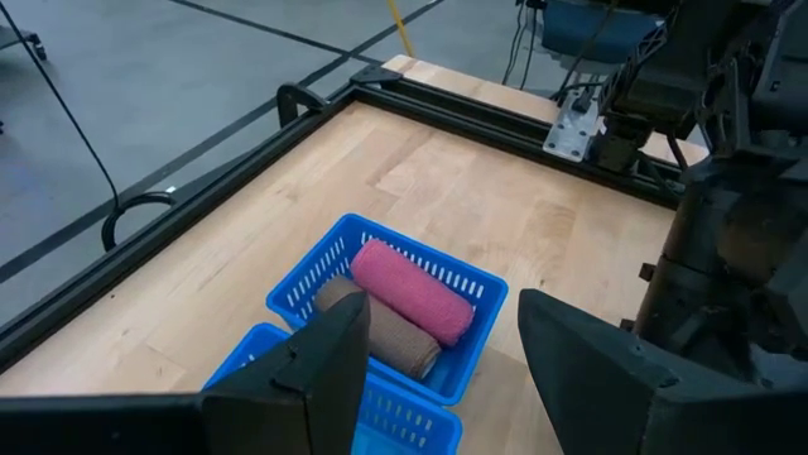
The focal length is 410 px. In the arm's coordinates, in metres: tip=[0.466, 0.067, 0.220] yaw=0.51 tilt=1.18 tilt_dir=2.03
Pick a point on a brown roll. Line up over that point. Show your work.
Brown roll: at (383, 331)
Where the gripper would land: below the picture
Error right in the picture: about -0.010 m
Error up in the picture: about 0.103 m
Picture right, in the arm's axes = (cos(yaw), sin(yaw)) = (cos(0.51), sin(0.51)) = (0.873, 0.488)
Picture up, in the arm's axes = (-sin(yaw), cos(yaw)) = (-0.488, 0.873)
Move = error right * picture right + error up * picture up = -0.010 * (0.873, 0.488) + 0.103 * (-0.488, 0.873) = (-0.059, 0.085) m
Target = tip + move = (0.466, 0.067) + (-0.059, 0.085) = (0.407, 0.152) m
Length of the move = sqrt((-0.059)^2 + 0.085^2) = 0.103 m
Lined up before the move (within 0.02 m)? 0.103 >= 0.02, so no
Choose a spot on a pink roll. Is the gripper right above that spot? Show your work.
Pink roll: at (413, 293)
Where the gripper would land: below the picture
Error right in the picture: about 0.012 m
Error up in the picture: about 0.130 m
Picture right, in the arm's axes = (cos(yaw), sin(yaw)) = (cos(0.51), sin(0.51)) = (0.873, 0.488)
Picture up, in the arm's axes = (-sin(yaw), cos(yaw)) = (-0.488, 0.873)
Move = error right * picture right + error up * picture up = 0.012 * (0.873, 0.488) + 0.130 * (-0.488, 0.873) = (-0.053, 0.119) m
Target = tip + move = (0.466, 0.067) + (-0.053, 0.119) = (0.413, 0.186) m
Length of the move = sqrt((-0.053)^2 + 0.119^2) = 0.130 m
Lined up (within 0.02 m)? 0.130 >= 0.02, so no
